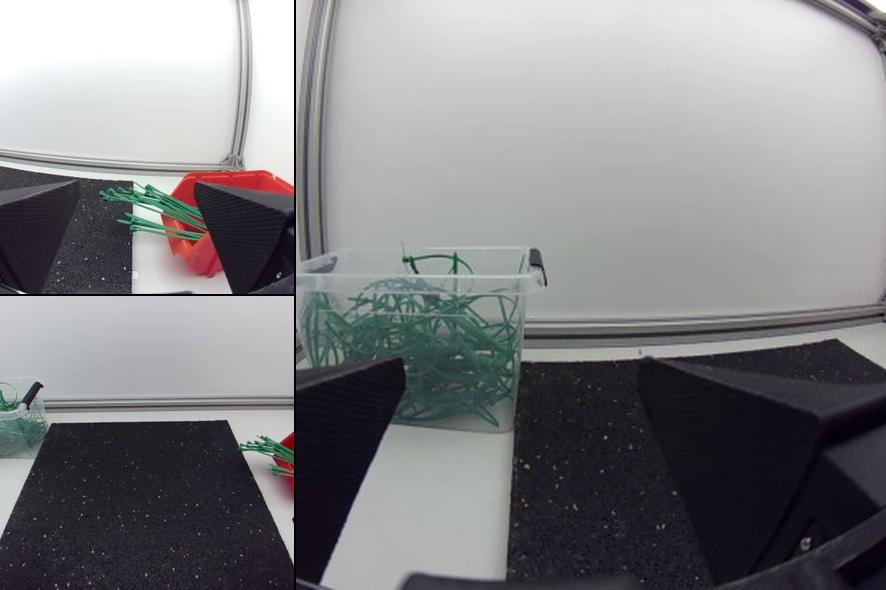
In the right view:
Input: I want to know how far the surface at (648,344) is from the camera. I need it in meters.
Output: 0.63 meters.
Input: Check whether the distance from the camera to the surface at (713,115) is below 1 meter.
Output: Yes.
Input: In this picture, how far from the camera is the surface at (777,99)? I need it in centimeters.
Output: 62 centimeters.
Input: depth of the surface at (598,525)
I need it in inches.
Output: 10 inches.
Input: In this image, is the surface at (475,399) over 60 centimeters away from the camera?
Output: No.
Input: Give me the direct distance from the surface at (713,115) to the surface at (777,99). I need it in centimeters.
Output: 17 centimeters.
